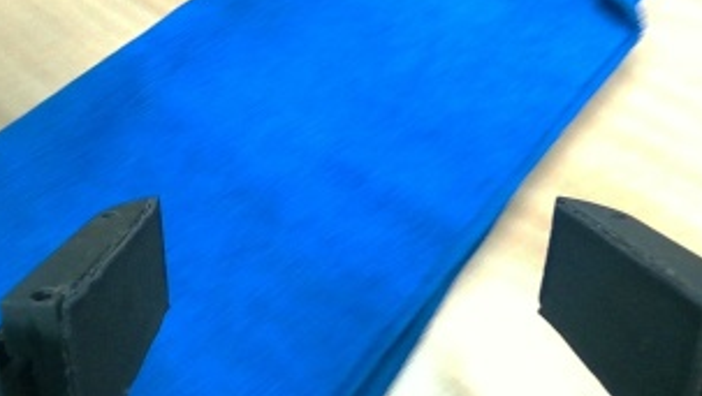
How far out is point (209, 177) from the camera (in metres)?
0.17

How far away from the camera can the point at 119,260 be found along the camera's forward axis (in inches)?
2.92

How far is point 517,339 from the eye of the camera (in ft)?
0.48

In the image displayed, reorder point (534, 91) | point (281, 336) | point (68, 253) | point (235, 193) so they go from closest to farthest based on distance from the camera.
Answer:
point (68, 253) < point (281, 336) < point (235, 193) < point (534, 91)

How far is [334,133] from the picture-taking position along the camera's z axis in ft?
0.58

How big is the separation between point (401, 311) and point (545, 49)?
0.12 m

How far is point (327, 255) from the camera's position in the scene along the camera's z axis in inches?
6.08

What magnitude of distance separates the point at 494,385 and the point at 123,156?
5.47 inches

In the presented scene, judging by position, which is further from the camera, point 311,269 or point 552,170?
point 552,170

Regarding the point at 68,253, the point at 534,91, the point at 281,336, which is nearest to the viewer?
the point at 68,253

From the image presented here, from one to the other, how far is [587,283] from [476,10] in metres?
0.16

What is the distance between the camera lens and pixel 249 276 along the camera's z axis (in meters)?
0.15

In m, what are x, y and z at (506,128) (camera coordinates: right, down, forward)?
(0.054, -0.024, 0.180)

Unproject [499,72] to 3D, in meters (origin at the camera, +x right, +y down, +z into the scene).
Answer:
(0.056, -0.047, 0.194)

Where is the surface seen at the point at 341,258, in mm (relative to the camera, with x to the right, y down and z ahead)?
(-3, 18, 154)

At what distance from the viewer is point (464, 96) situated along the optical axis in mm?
188

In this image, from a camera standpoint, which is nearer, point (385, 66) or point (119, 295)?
point (119, 295)

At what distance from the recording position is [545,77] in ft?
0.63

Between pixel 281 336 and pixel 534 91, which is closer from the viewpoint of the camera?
pixel 281 336

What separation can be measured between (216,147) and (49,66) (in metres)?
0.09

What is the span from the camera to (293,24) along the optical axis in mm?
208

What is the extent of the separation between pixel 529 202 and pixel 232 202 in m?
0.10

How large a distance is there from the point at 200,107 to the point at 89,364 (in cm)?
13.2
